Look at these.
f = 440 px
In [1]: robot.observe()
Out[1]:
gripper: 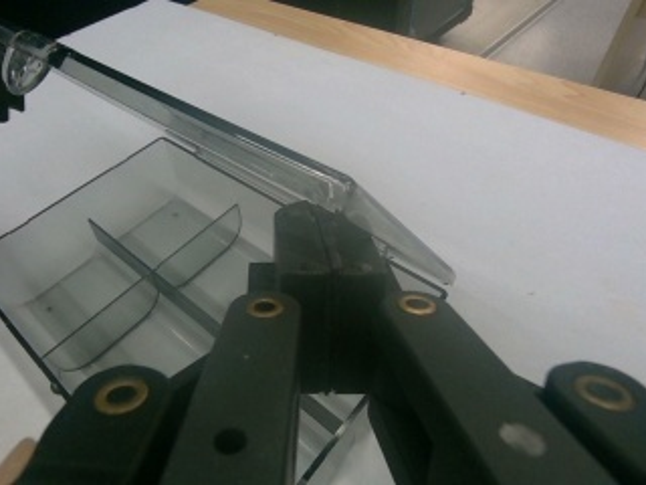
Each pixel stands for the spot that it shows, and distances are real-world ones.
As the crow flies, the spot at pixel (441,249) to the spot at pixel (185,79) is 28 centimeters.
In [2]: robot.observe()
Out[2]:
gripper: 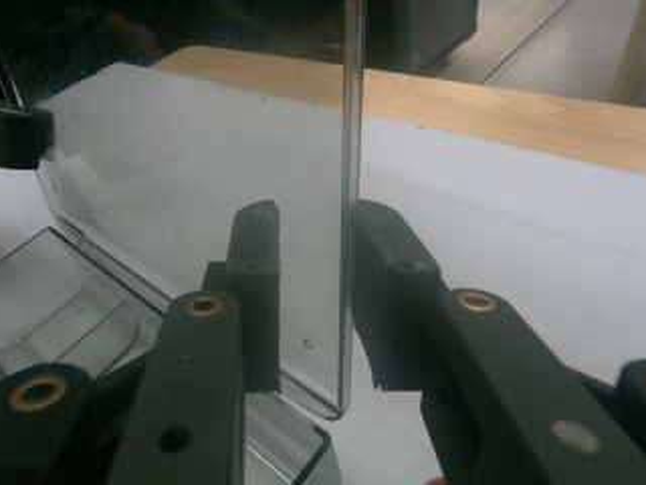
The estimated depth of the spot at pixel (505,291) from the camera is 20 centimeters.
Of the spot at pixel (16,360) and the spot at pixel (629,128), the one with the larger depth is the spot at pixel (629,128).
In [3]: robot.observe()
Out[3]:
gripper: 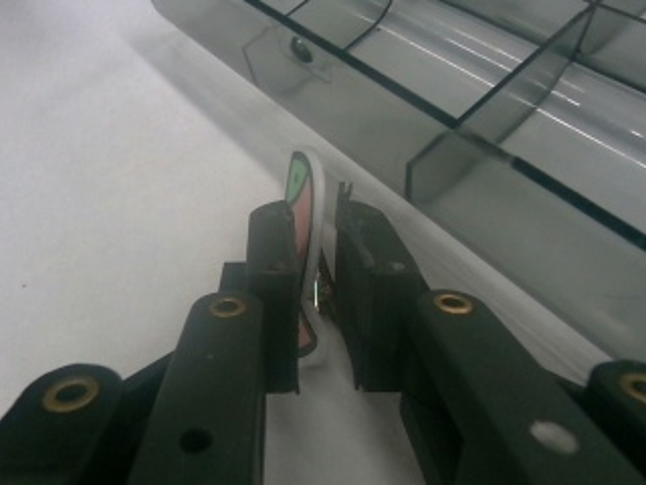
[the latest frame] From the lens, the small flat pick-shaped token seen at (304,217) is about 10 centimeters away.
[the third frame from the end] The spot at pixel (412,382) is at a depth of 6 centimeters.
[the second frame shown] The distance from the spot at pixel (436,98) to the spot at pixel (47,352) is 33 centimeters.
